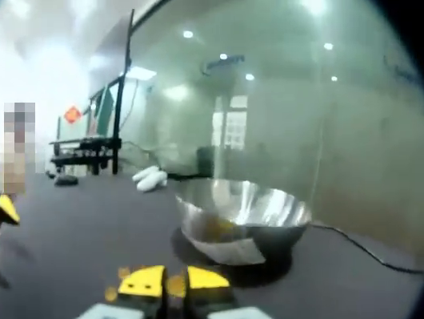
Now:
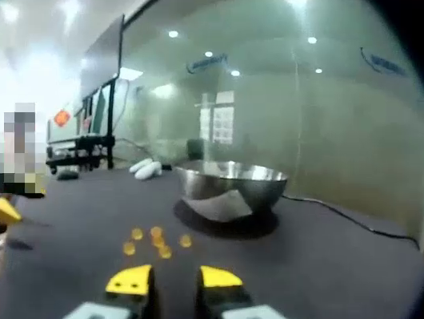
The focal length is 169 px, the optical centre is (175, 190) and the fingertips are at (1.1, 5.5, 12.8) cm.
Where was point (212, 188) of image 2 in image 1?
[216, 228]
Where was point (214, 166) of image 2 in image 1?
[226, 187]
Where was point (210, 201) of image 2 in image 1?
[212, 244]
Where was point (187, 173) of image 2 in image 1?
[186, 207]
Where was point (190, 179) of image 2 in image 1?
[190, 216]
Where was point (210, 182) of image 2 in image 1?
[212, 223]
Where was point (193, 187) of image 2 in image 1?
[192, 225]
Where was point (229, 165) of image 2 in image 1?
[243, 187]
